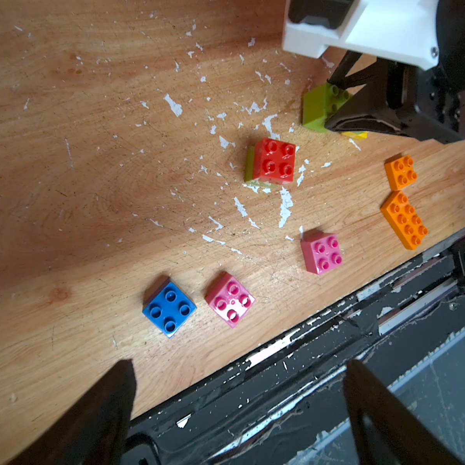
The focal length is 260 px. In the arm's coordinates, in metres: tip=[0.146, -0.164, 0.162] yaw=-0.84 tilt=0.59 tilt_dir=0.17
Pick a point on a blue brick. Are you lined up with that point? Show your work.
Blue brick: pixel (168, 307)
Going straight down, the gripper lands at: (185, 293)
Gap right in the image ≈ -0.013 m
Gap up in the image ≈ -0.010 m
Image right, in the arm's axes = (cos(yaw), sin(yaw)) = (cos(-0.84), sin(-0.84)) = (0.667, -0.745)
Image up, in the arm's axes = (-sin(yaw), cos(yaw)) = (0.745, 0.667)
Move = gap right × image right + gap up × image up = -0.013 × (0.667, -0.745) + (-0.010) × (0.745, 0.667) = (-0.016, 0.003) m
Target = tip + move = (0.146, -0.164) + (-0.016, 0.003) = (0.130, -0.161) m
Length of the move = √((-0.016)² + 0.003²) = 0.016 m
Lined up (within 0.02 m)? 0.016 < 0.02, so yes
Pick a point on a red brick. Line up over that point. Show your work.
Red brick: pixel (276, 161)
Going straight down, the gripper lands at: (185, 293)
Gap right in the image ≈ 0.075 m
Gap up in the image ≈ 0.105 m
Image right, in the arm's axes = (cos(yaw), sin(yaw)) = (cos(-0.84), sin(-0.84)) = (0.667, -0.745)
Image up, in the arm's axes = (-sin(yaw), cos(yaw)) = (0.745, 0.667)
Move = gap right × image right + gap up × image up = 0.075 × (0.667, -0.745) + 0.105 × (0.745, 0.667) = (0.128, 0.014) m
Target = tip + move = (0.146, -0.164) + (0.128, 0.014) = (0.274, -0.150) m
Length of the move = √(0.128² + 0.014²) = 0.129 m
Lined up before moving (within 0.02 m)? 0.129 ≥ 0.02, so no
